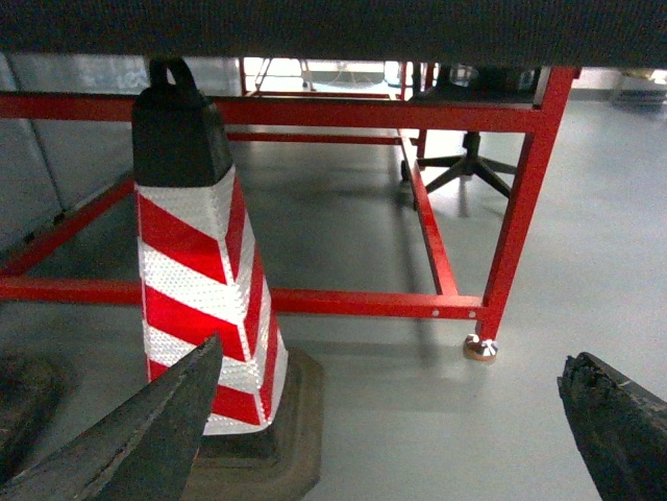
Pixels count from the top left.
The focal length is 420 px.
Measured from the camera, the closer of the spot at 292,419 and the spot at 594,470 is the spot at 594,470.
The estimated depth of the spot at 583,341 from the camera is 103.4 cm.
Between the spot at 136,401 and the spot at 342,473, the one lying at greater depth is the spot at 342,473.
The distance from the spot at 594,470 to the spot at 216,438 is 70.5 cm.
Along the camera's viewing axis, the spot at 224,446 is 70.0 cm out.
